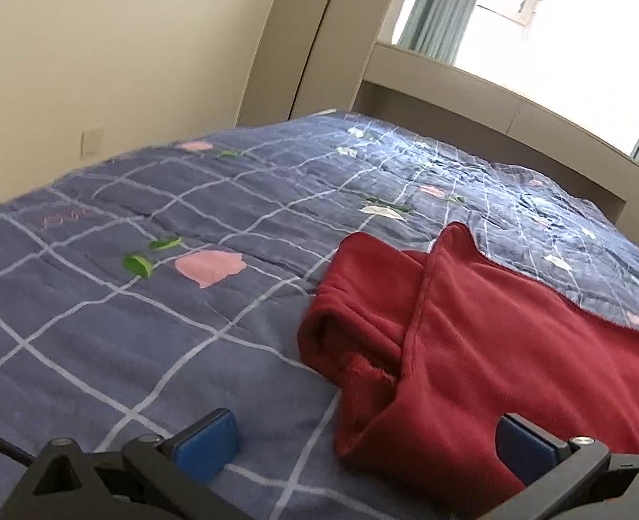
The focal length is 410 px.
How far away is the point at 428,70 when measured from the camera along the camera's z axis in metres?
1.622

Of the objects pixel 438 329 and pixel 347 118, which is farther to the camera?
pixel 347 118

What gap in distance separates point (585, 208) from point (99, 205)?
1.291 metres

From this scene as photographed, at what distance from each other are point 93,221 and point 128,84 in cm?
115.6

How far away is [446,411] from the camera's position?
165 millimetres

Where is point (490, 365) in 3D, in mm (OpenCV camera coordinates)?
(95, 58, 206)

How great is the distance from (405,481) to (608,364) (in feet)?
0.736

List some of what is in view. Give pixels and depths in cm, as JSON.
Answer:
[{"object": "navy blue quilt", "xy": [88, 322], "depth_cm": 17.4}]

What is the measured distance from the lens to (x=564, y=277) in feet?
1.514

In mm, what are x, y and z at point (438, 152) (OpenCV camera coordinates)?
(317, -302, 1057)

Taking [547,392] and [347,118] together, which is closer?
[547,392]

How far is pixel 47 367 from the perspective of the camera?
143 millimetres

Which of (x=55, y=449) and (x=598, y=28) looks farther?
(x=598, y=28)

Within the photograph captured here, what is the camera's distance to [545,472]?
88 millimetres

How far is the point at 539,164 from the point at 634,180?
486 mm

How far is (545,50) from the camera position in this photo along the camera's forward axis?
1.821 m

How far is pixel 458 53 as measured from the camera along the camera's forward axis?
1.950 m

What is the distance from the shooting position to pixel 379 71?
1691 millimetres
